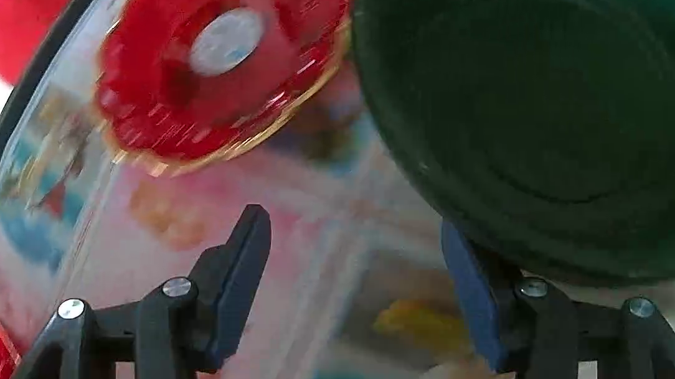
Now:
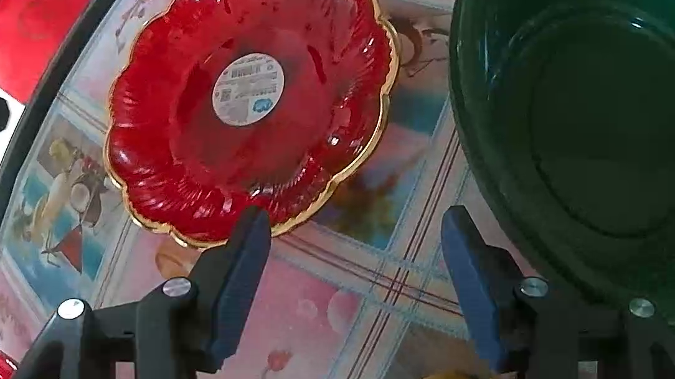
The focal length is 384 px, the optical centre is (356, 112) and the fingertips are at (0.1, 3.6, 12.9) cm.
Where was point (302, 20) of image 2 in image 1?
out of view
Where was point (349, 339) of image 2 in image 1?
[311, 268]
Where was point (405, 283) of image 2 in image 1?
[366, 209]
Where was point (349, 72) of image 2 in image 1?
[315, 22]
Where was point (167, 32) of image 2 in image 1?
out of view
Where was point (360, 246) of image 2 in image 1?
[322, 174]
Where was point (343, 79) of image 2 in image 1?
[309, 29]
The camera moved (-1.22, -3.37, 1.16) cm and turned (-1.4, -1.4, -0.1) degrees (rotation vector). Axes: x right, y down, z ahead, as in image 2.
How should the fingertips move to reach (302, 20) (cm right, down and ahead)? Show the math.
Match in image 1: out of view, so can't triangulate
Estimated depth ≈ 20.4 cm
Right of the camera = (x − centre x) × depth / focal length = (302 − 356) × 20.4 / 384 = -2.9 cm
Down from the camera = (y − centre y) × depth / focal length = (20 − 112) × 20.4 / 384 = -4.9 cm
Offset = (right, down, depth) − fingertips = (-2.9, -4.9, 20.4) − (0.1, 3.6, 12.9) = (-3.0, -8.5, 7.5) cm
Between the fingers? no
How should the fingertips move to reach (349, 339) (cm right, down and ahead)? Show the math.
Match in image 1: (311, 268)
Lens distortion: too large to triangulate
Estimated depth ≈ 14.1 cm
Right of the camera ≈ -0.3 cm
Down from the camera ≈ 9.5 cm
Offset = (right, down, depth) − fingertips = (-0.3, 9.5, 14.1) − (0.1, 3.6, 12.9) = (-0.4, 5.9, 1.2) cm
Between the fingers? no
